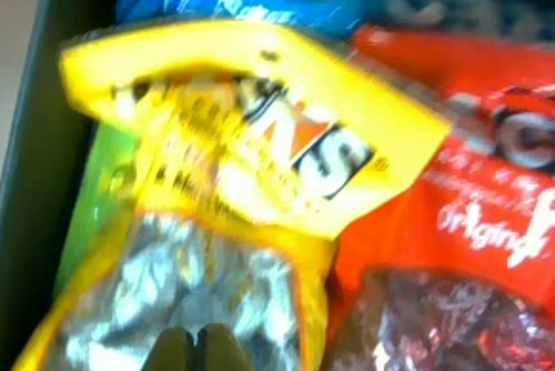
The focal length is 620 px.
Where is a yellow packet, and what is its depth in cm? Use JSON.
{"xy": [333, 139], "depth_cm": 17.6}
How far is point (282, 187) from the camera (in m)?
0.182
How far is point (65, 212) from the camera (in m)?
0.202
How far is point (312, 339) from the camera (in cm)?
17.8
